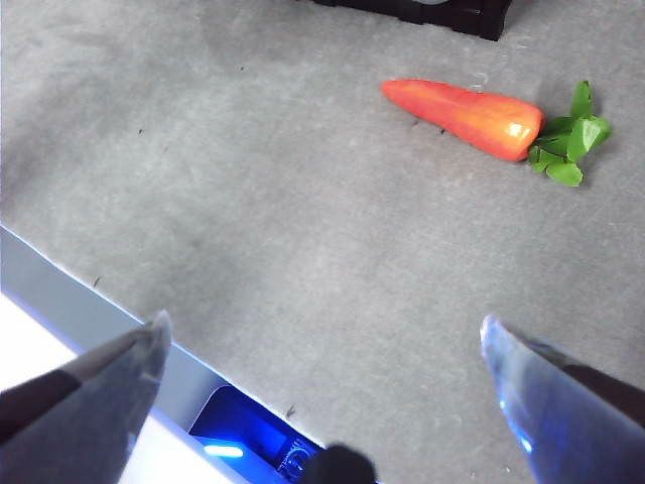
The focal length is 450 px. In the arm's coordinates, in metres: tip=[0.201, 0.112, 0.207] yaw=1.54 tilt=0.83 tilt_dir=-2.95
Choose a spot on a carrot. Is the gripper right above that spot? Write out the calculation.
Carrot: pixel (500, 125)
Spot straight below the gripper: (394, 398)
Offset right in the picture ≈ 0.088 m
Offset up in the picture ≈ 0.178 m
Picture right, in the arm's axes = (cos(yaw), sin(yaw)) = (cos(1.54), sin(1.54)) = (0.031, 1.000)
Picture up, in the arm's axes = (-sin(yaw), cos(yaw)) = (-1.000, 0.031)
Move = offset right × picture right + offset up × picture up = 0.088 × (0.031, 1.000) + 0.178 × (-1.000, 0.031) = (-0.175, 0.094) m
New position = tip + move = (0.201, 0.112) + (-0.175, 0.094) = (0.026, 0.206) m
Distance to move = √((-0.175)² + 0.094²) = 0.199 m
Lined up (within 0.02 m)? 0.199 ≥ 0.02, so no
